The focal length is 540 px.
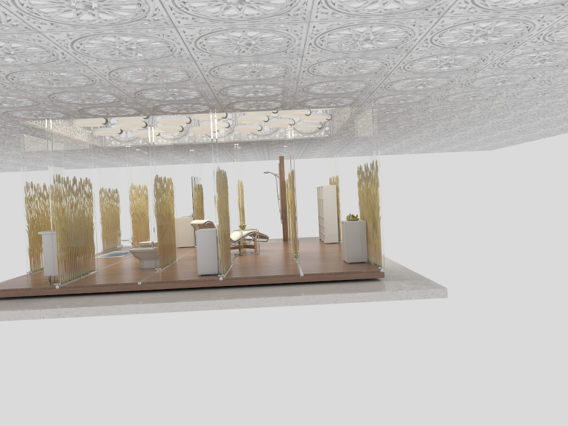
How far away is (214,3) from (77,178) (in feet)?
18.8

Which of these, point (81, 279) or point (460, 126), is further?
point (460, 126)

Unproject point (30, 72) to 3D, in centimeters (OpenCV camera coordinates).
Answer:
(-297, -165, 634)

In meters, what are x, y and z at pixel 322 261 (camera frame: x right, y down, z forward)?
(0.71, 0.89, 9.90)

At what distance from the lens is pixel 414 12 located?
15.9 feet

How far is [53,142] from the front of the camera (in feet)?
27.2

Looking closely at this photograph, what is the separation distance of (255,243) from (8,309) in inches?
224

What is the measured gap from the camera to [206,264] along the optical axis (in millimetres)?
8717

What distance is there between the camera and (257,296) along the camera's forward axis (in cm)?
756

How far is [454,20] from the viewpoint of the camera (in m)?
5.13

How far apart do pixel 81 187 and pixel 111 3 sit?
566 centimetres

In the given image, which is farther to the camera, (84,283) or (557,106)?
(557,106)

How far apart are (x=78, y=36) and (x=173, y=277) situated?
446 cm

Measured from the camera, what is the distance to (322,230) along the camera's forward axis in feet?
47.1

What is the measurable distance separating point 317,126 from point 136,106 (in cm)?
608

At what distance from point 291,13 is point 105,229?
11240mm

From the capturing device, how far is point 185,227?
47.9 ft

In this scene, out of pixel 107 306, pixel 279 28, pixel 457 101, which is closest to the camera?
pixel 279 28

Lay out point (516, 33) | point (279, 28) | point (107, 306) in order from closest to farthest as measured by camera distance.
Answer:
point (279, 28) < point (516, 33) < point (107, 306)

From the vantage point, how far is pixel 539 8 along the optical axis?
16.0 feet

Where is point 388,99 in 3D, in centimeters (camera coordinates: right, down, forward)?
(179, -195, 921)

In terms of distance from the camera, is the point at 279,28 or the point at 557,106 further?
the point at 557,106

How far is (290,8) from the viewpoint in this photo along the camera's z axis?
460cm
